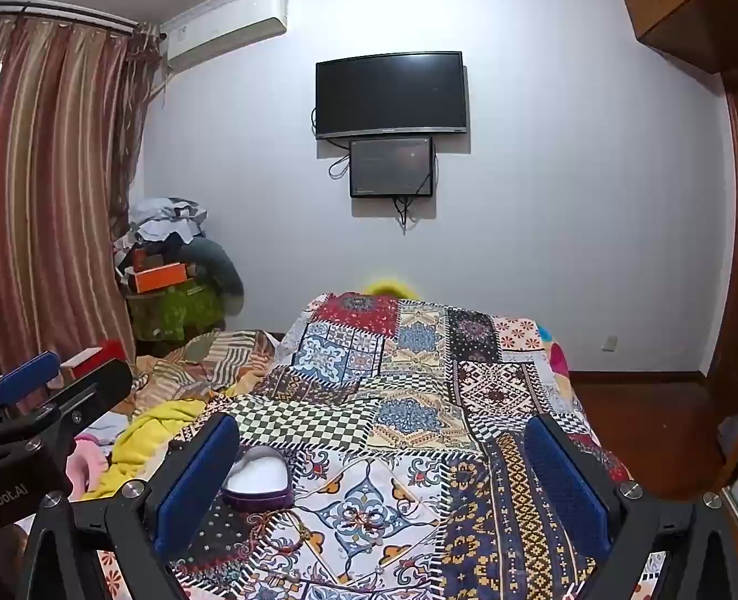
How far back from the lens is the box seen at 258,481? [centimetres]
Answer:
37.4 cm
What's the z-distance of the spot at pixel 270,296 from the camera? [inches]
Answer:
74.8 in
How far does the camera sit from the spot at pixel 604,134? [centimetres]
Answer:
124.8 cm
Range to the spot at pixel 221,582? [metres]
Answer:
0.228 m
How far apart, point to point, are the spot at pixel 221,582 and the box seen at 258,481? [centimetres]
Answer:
15.4 cm
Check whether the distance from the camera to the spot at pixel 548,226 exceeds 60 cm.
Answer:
yes
